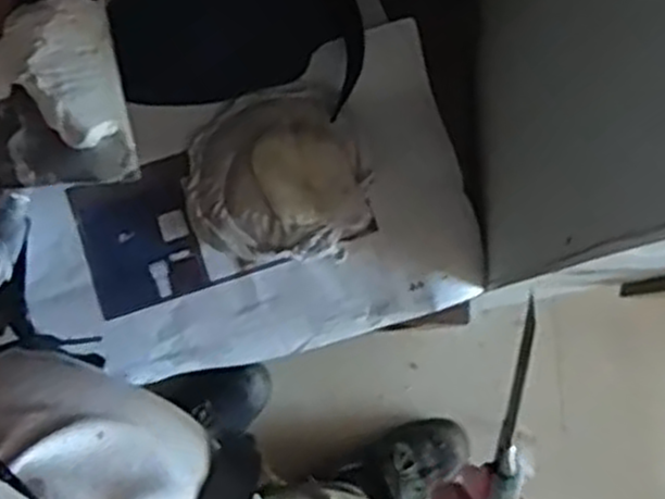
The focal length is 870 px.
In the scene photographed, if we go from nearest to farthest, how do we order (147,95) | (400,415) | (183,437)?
(183,437) → (147,95) → (400,415)

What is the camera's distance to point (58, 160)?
475 mm

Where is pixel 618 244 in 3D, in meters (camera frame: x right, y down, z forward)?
(0.181, -0.004, 0.563)

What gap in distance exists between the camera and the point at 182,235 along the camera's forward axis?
3.059ft

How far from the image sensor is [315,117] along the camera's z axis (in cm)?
90.2

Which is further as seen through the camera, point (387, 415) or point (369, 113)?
point (387, 415)

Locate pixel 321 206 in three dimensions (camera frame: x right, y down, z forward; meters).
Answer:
(-0.013, -0.046, 0.900)

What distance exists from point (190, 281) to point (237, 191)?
109 mm

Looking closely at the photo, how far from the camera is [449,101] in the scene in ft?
3.127

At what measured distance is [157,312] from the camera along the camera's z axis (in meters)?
0.922

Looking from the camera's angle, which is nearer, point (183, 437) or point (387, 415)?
point (183, 437)

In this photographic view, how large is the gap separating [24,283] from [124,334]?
0.119 meters

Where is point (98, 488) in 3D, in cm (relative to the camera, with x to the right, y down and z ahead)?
(-9.3, 9.4, 34.7)

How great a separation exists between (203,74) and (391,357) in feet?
2.112

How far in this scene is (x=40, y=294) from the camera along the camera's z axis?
90.9cm

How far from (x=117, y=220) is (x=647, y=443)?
95.9 cm

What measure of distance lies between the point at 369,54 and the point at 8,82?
20.21 inches

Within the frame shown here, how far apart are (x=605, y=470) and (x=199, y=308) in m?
0.846

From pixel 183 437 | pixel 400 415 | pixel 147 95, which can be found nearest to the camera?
pixel 183 437

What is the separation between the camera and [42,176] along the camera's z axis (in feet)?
1.555

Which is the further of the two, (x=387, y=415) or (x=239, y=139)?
(x=387, y=415)

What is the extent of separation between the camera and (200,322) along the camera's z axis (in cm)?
92.6

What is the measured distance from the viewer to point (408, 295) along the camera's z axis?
92.6cm
